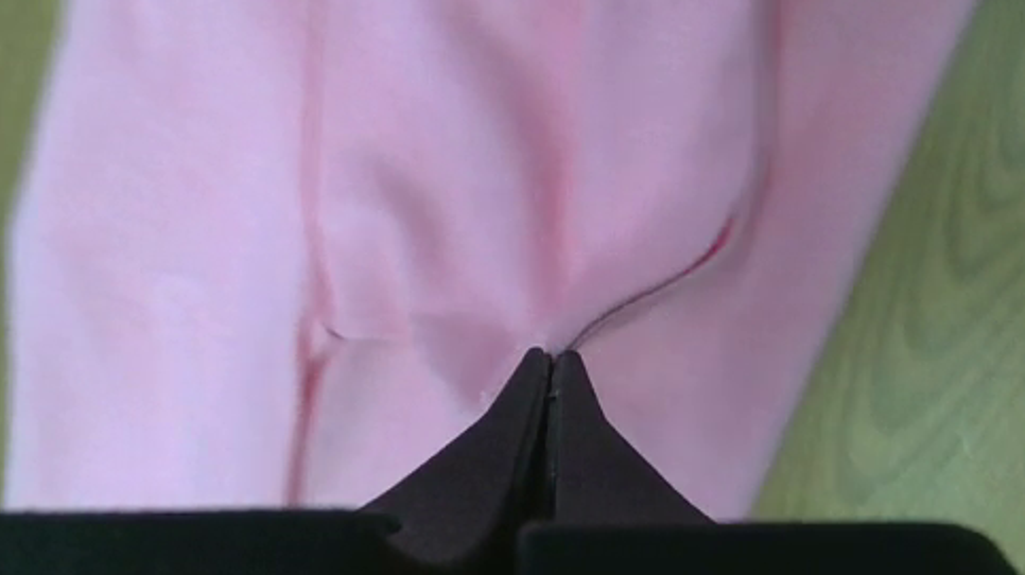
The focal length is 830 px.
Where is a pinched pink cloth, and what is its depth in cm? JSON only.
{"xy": [480, 51], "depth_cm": 18.6}
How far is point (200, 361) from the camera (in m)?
0.220
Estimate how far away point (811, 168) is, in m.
0.176
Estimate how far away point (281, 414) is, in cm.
21.8
